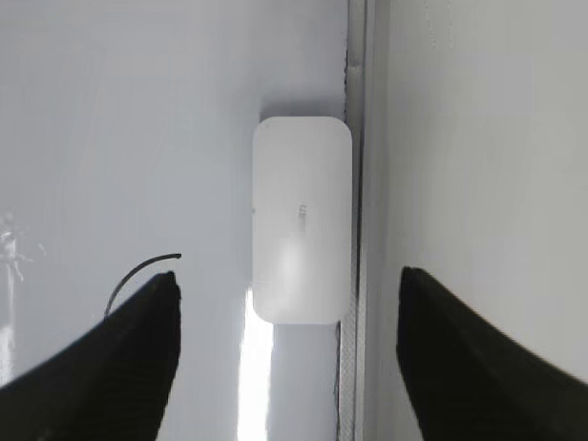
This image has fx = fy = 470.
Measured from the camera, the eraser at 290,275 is 29.3 centimeters away.
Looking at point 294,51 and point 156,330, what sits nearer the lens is point 156,330.
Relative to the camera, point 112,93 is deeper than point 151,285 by 20.2 centimeters.
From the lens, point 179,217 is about 31.4 centimeters away.
